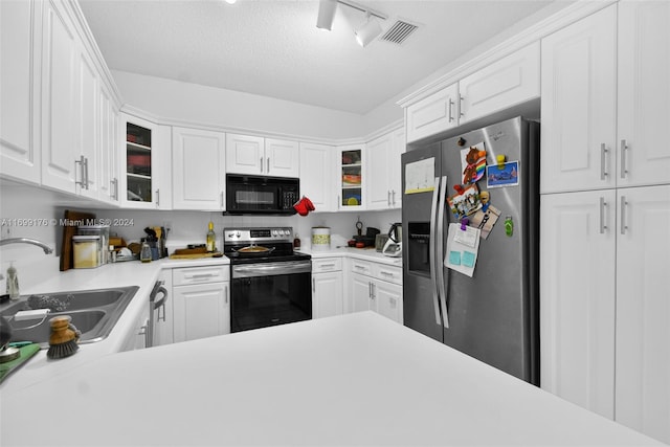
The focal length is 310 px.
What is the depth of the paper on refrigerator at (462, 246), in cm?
182.5
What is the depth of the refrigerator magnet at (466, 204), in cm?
182.0
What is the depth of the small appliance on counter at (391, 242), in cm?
302.9
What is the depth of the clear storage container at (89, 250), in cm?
217.8
